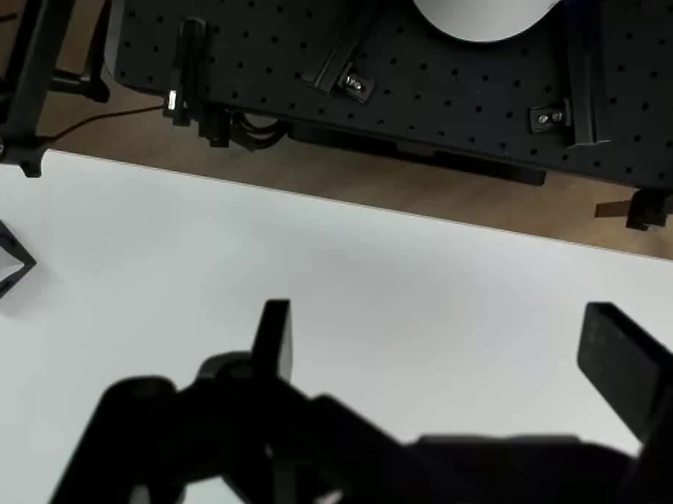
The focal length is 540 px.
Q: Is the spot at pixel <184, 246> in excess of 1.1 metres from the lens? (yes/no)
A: No.
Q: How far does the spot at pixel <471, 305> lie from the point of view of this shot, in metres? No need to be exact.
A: 0.57
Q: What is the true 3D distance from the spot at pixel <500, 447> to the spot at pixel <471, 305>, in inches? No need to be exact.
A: 19
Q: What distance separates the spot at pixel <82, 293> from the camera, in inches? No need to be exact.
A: 24
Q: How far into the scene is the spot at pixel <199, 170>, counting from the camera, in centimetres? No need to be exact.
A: 139
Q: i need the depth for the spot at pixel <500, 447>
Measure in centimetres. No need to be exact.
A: 10
